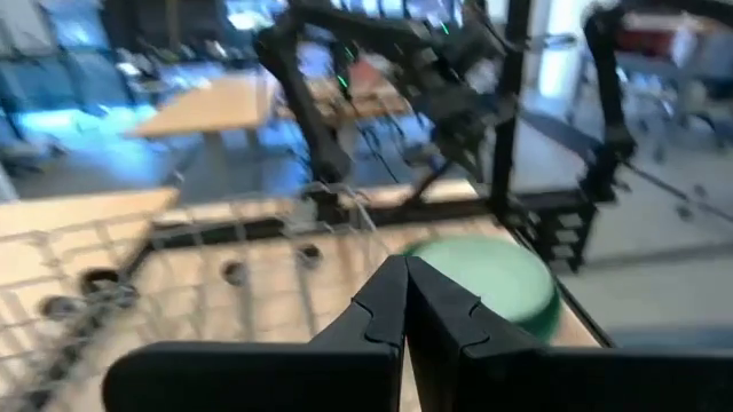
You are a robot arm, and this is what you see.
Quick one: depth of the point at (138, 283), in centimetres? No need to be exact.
roughly 64 centimetres
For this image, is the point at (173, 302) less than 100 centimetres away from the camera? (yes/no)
yes
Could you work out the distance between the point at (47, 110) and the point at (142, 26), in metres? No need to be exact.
roughly 1.51 metres
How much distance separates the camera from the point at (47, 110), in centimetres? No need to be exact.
roughly 398 centimetres
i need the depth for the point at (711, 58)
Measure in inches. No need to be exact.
roughly 115 inches
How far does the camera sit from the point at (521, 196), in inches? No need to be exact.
roughly 33 inches
